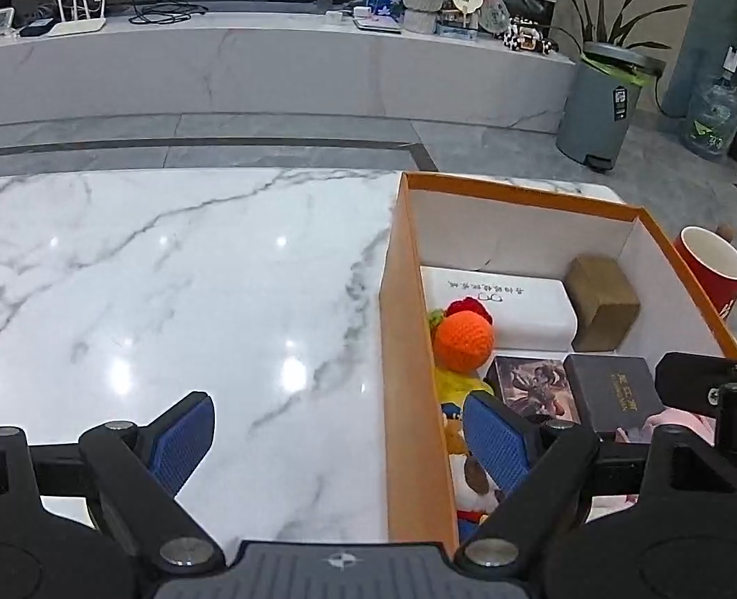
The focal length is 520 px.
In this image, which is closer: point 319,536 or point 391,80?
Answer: point 319,536
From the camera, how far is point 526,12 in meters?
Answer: 2.07
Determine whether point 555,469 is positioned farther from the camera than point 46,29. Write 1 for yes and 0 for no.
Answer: 0
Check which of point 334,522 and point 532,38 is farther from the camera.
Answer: point 532,38
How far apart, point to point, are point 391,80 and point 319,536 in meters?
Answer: 1.99
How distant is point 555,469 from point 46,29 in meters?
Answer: 2.46
